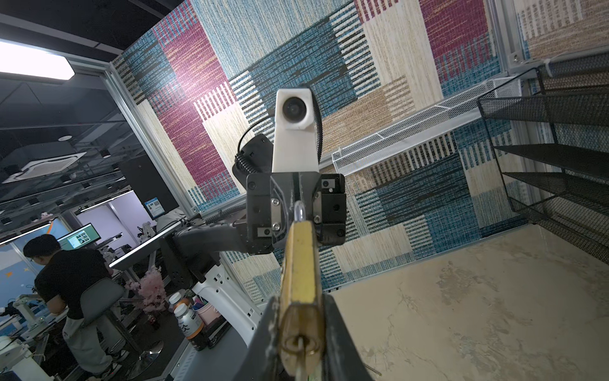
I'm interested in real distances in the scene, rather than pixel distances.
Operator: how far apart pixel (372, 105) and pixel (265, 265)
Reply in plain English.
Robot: Straight line: 0.644 meters.
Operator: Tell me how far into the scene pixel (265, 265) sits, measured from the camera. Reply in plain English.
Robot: 0.827 meters, roughly.
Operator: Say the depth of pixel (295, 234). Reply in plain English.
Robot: Estimated at 0.103 meters.
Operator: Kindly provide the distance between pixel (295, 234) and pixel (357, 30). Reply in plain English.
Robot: Roughly 0.638 meters.
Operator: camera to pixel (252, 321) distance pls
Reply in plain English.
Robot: Somewhere near 0.476 meters.
